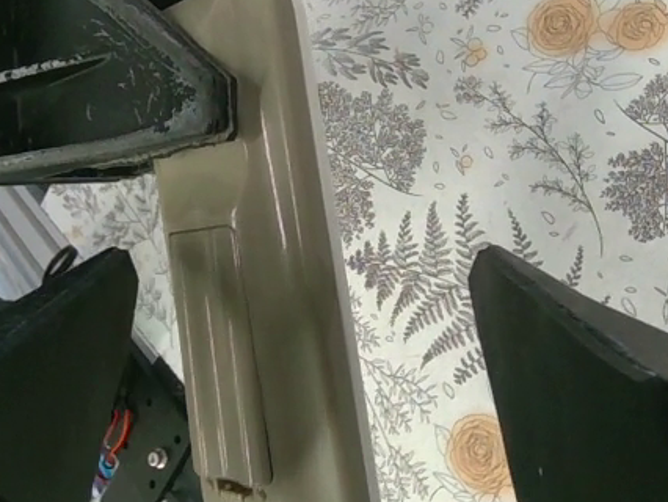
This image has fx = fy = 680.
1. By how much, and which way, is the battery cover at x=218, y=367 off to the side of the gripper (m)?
0.018 meters to the left
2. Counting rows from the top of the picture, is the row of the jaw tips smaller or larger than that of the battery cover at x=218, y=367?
smaller
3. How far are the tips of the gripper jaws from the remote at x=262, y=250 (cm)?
1.1 centimeters
